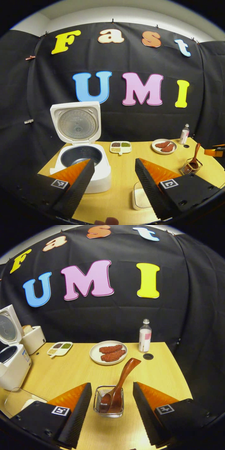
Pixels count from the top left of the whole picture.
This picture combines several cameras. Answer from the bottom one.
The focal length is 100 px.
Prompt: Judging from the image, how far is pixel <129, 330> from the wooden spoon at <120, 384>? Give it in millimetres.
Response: 540

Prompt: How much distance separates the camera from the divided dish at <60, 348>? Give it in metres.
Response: 0.600

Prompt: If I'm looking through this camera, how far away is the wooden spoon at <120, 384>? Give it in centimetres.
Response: 23.5

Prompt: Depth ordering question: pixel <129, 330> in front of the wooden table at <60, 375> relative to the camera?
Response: no

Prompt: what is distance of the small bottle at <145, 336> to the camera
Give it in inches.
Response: 18.3

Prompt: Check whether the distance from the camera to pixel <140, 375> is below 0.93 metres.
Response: yes

